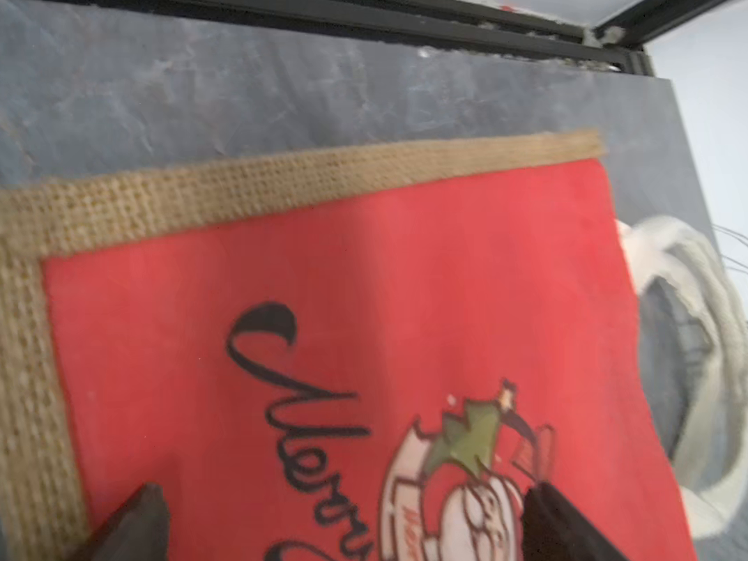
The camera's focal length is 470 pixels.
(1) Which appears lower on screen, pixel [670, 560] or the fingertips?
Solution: Pixel [670, 560] is lower in the 2D image.
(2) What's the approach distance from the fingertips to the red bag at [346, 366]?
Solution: The red bag: 4.2 cm.
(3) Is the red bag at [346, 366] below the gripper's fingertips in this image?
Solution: No.
